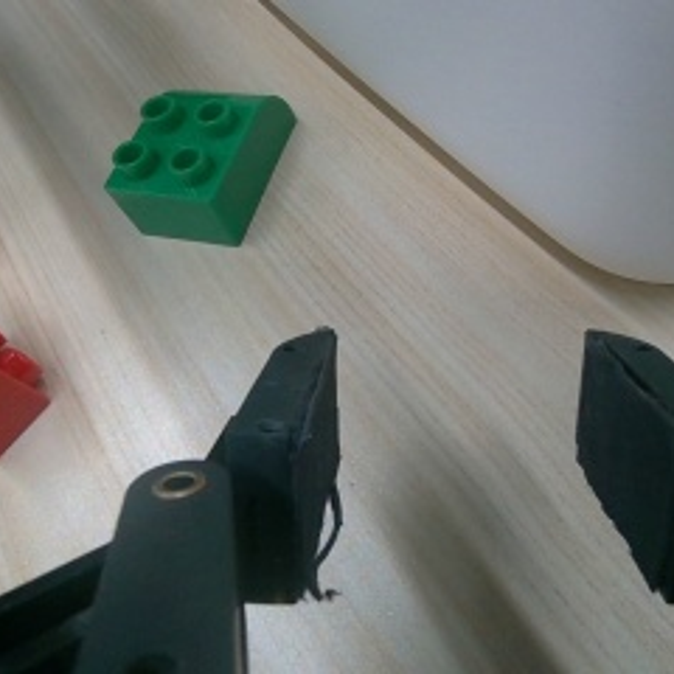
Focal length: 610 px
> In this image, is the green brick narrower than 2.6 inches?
yes
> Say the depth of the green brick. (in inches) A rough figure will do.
roughly 6 inches
